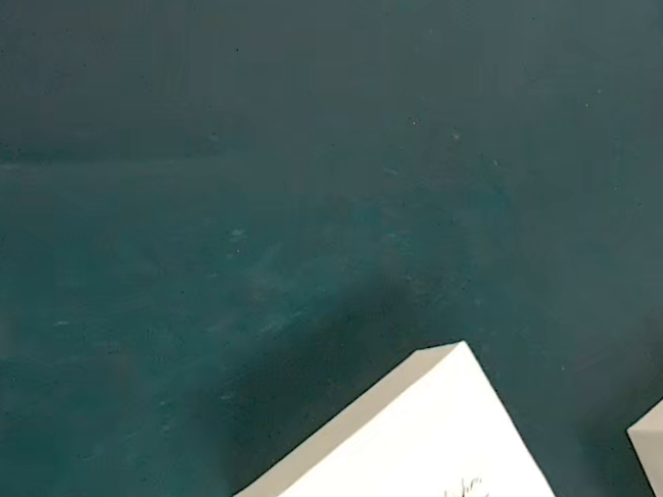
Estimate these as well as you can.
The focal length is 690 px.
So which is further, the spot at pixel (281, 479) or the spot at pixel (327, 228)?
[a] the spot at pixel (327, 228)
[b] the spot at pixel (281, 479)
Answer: a
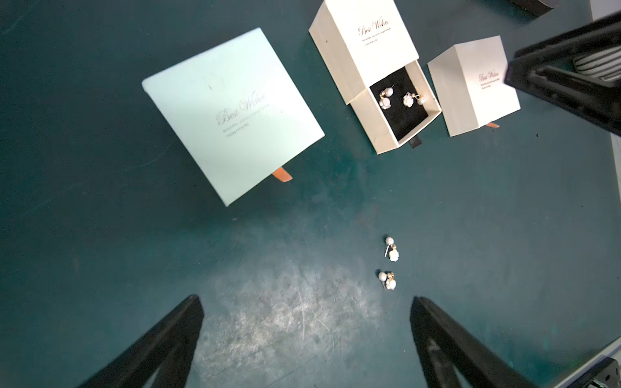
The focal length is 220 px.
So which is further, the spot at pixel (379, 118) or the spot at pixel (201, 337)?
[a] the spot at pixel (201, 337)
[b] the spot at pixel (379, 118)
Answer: b
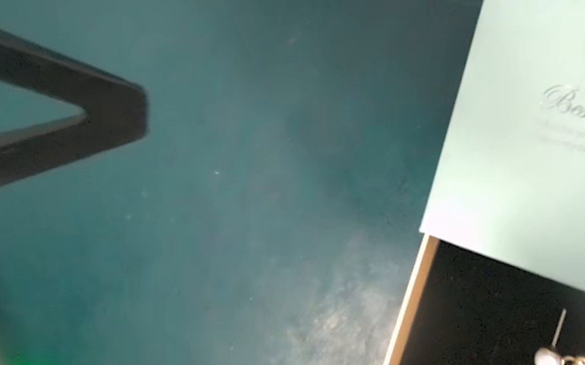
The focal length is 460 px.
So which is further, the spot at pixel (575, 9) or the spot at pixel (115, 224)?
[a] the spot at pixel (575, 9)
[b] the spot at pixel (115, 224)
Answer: b
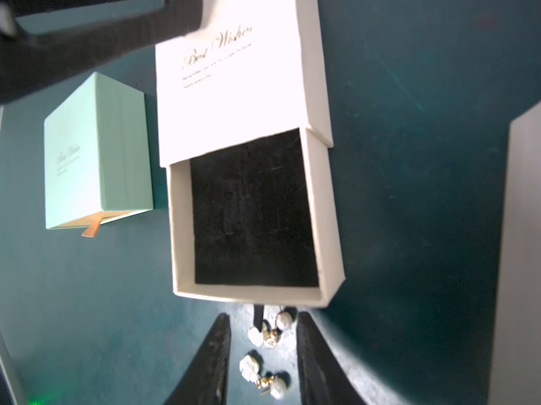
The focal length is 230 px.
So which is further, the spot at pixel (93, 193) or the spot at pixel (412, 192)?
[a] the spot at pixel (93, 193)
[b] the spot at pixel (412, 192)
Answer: a
